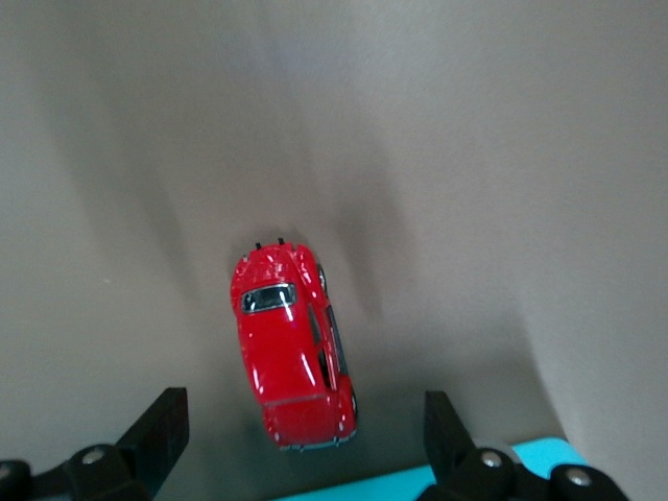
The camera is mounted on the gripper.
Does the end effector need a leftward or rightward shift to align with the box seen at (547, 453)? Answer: In the photo, the box seen at (547, 453) is found to the right of the gripper.
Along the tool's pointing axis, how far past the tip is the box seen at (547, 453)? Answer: The remaining forward travel before the fingers are even with the box seen at (547, 453) is 2.3 cm.
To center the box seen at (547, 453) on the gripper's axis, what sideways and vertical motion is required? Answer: The alignment correction needed for the box seen at (547, 453) in the gripper's own frame is 11.2 cm to the right and 4.0 cm down.
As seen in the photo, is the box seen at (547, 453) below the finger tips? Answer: Yes.
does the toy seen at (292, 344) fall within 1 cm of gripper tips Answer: no
